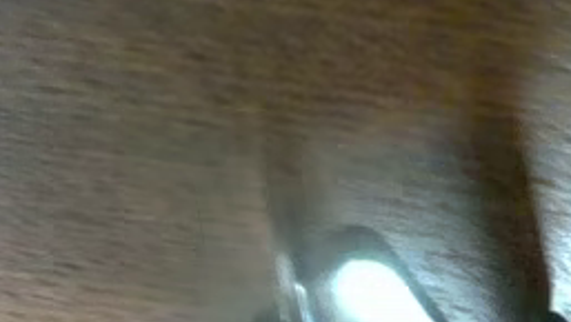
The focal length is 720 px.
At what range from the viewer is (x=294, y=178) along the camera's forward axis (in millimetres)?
90

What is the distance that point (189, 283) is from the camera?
9.9 centimetres

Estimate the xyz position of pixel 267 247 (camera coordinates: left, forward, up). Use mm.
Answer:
(2, 95, -11)

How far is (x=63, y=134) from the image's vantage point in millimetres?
91

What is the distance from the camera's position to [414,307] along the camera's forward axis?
0.097 meters

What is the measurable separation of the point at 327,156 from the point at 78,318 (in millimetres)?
41

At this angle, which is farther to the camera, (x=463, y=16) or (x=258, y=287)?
(x=258, y=287)

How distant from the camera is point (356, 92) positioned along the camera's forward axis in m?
0.083

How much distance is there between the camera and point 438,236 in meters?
0.091

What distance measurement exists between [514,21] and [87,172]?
5.4 centimetres

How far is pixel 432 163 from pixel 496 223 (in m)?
0.012

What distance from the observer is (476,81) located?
0.265 ft

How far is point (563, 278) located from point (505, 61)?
3.2cm

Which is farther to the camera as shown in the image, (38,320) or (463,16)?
(38,320)

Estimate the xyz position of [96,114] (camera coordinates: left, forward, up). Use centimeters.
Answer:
(2.2, 8.9, 0.6)

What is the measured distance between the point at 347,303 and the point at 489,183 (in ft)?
0.083

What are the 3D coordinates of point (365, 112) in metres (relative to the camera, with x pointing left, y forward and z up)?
(-0.010, 0.084, 0.006)

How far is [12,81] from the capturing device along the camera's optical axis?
0.289 ft

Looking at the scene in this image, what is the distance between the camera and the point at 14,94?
0.291ft
